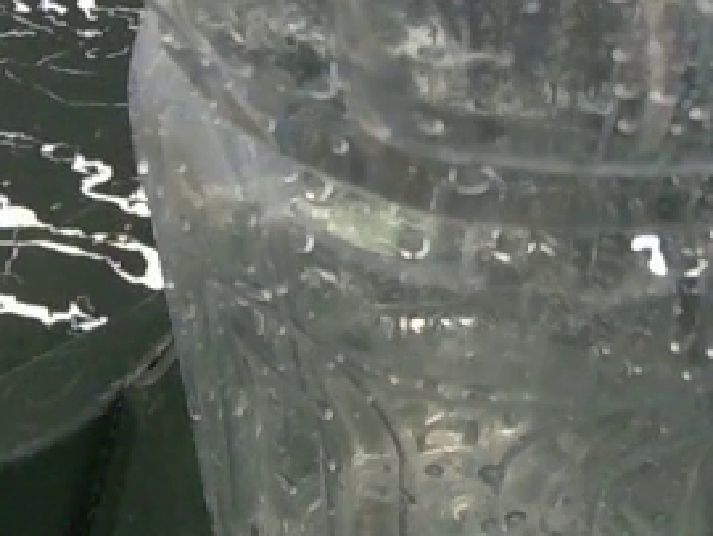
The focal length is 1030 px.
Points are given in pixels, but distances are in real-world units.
Between the point at (x=238, y=431) and the point at (x=402, y=320), how far is it? No need to be exact.
2 cm
Is the point at (x=238, y=431) nearer than 5 cm to the camera or not?
No
At what distance from the camera does the point at (x=289, y=157) appear? No need to be exact.
8 cm
